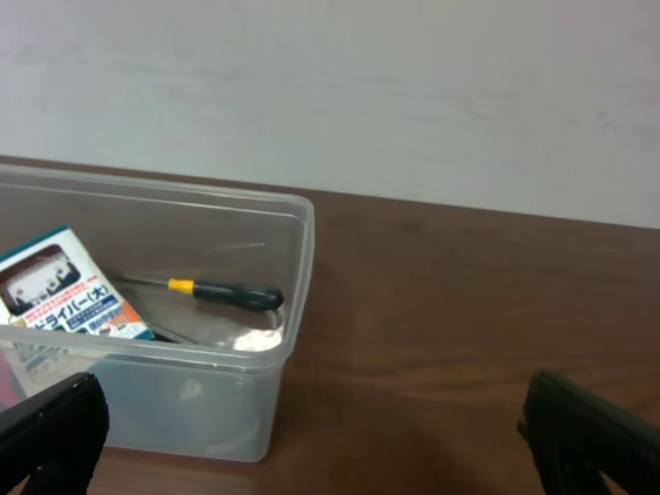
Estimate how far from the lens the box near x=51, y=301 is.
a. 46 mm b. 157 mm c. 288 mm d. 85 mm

c

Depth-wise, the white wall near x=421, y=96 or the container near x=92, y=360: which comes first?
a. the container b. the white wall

a

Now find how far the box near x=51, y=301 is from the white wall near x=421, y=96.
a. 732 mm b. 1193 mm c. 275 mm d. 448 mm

d

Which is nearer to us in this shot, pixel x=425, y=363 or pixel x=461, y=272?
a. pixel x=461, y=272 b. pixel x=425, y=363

b

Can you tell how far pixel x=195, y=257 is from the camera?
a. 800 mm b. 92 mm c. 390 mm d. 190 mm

c

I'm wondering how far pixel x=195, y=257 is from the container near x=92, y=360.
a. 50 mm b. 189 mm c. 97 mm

b

